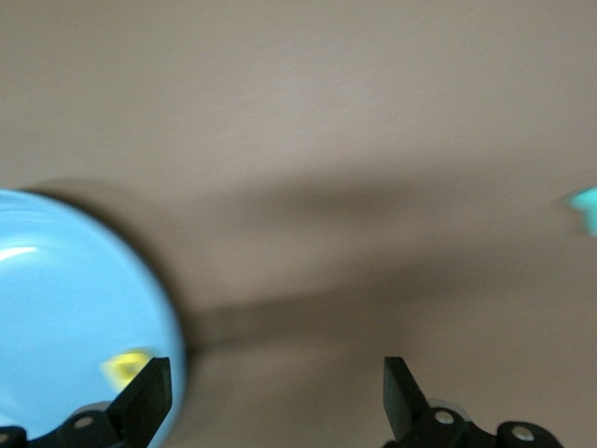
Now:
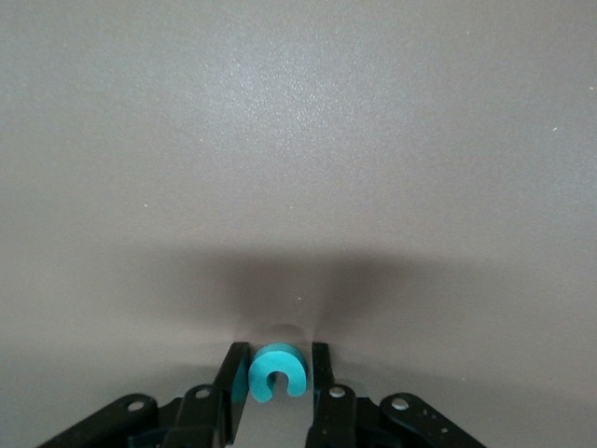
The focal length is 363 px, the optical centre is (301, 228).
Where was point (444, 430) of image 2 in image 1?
on the gripper
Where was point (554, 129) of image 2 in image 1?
out of view
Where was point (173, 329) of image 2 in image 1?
out of view
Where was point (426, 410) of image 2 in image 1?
on the gripper
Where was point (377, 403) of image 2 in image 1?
on the gripper
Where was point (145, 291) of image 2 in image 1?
out of view
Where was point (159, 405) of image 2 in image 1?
on the gripper
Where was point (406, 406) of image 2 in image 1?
on the gripper
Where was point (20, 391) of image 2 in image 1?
out of view
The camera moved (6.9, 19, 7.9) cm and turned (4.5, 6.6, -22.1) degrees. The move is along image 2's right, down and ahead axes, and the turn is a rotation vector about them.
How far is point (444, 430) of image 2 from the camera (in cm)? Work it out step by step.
In image 1: it moves with the camera, so can't triangulate
Depth ≈ 9.7 cm
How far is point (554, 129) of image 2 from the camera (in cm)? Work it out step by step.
In image 1: out of view, so can't triangulate
Depth ≈ 14.5 cm
